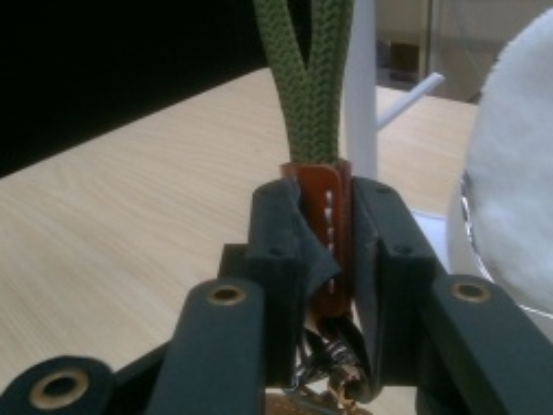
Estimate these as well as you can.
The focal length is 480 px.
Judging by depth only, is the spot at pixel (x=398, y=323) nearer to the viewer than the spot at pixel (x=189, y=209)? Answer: Yes.
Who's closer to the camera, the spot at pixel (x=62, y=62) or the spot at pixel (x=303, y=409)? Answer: The spot at pixel (x=303, y=409).
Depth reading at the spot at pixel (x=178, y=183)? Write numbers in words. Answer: Forty-three centimetres.
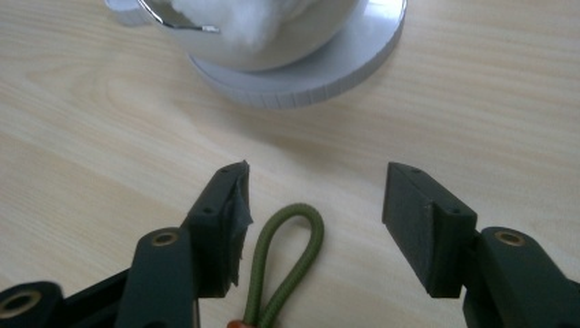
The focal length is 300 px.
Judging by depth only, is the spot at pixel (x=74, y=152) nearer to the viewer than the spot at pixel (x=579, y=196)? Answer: No.
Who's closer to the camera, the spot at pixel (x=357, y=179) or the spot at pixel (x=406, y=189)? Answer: The spot at pixel (x=406, y=189).
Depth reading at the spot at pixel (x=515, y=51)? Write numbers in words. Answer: Nineteen centimetres.
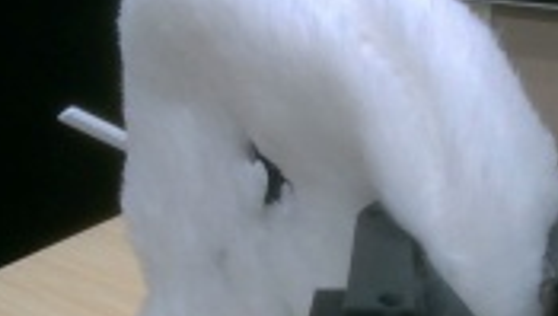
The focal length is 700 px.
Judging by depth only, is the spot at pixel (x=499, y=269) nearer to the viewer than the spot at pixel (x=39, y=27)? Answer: Yes.
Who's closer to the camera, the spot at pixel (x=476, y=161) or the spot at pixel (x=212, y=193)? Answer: The spot at pixel (x=476, y=161).
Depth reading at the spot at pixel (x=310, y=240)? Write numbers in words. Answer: Twelve centimetres.
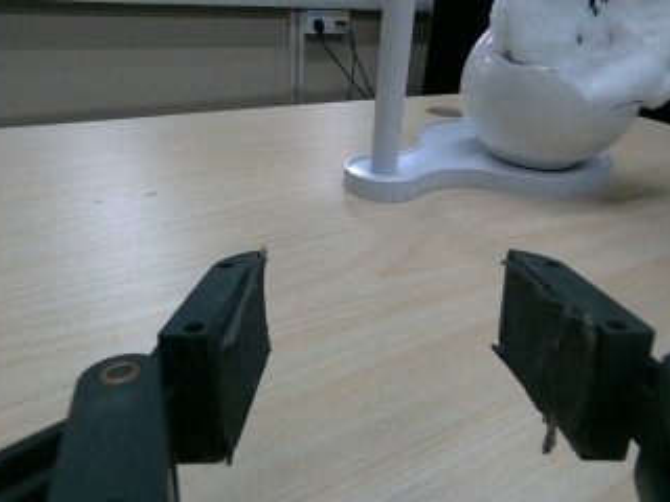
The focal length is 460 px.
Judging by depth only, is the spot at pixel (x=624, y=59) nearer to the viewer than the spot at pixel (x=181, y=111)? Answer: Yes.
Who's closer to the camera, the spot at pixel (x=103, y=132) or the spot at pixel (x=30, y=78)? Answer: The spot at pixel (x=103, y=132).
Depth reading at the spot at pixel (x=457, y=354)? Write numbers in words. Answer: Nineteen centimetres.
